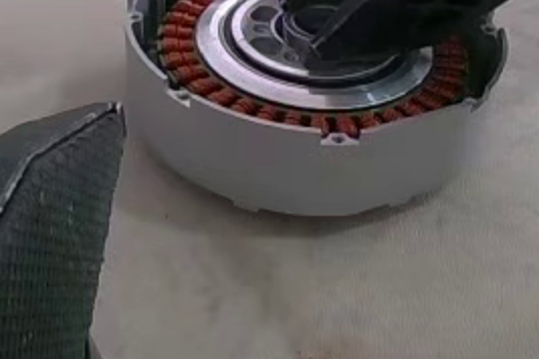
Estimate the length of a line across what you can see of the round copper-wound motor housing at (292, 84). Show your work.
Physical size ≈ 8.1 cm
Edges: (128, 14), (466, 159)
Apparent size = √((466 - 128)² + (159 - 14)²) = 368 px
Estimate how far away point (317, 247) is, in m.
0.170
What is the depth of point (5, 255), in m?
0.067
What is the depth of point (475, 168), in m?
0.195
